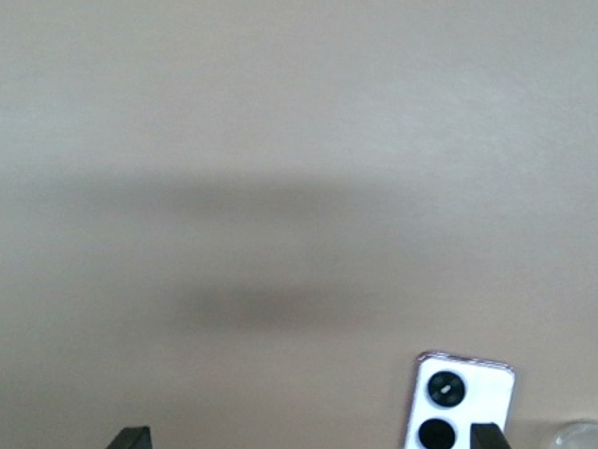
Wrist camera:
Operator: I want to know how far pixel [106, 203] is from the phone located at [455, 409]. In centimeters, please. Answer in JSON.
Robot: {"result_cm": 32}
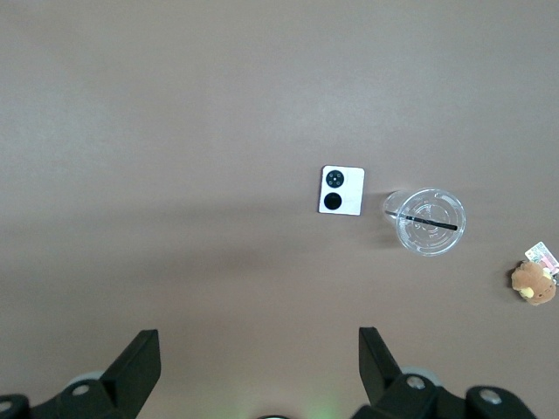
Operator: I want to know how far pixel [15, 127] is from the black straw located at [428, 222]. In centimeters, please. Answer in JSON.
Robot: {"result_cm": 73}
